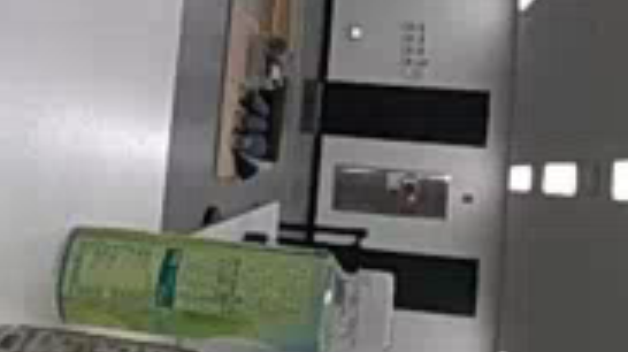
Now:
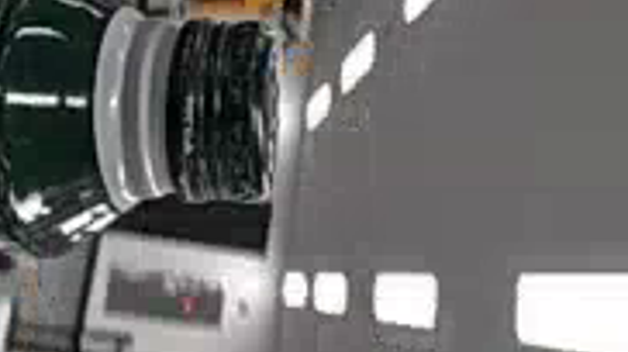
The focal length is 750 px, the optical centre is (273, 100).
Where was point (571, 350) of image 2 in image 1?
out of view
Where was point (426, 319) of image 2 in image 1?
out of view
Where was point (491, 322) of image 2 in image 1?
out of view
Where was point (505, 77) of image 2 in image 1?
out of view
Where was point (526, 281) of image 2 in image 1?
out of view
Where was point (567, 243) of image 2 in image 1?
out of view
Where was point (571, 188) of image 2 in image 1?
out of view
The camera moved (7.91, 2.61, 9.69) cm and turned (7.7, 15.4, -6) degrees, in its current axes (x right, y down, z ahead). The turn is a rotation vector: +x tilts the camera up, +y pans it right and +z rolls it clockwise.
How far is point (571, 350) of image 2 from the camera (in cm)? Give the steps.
In image 1: out of view, so can't triangulate
Depth by eye ≈ 304.3 cm
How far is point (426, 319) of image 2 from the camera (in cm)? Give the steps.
In image 1: out of view, so can't triangulate
Depth by eye ≈ 475.8 cm
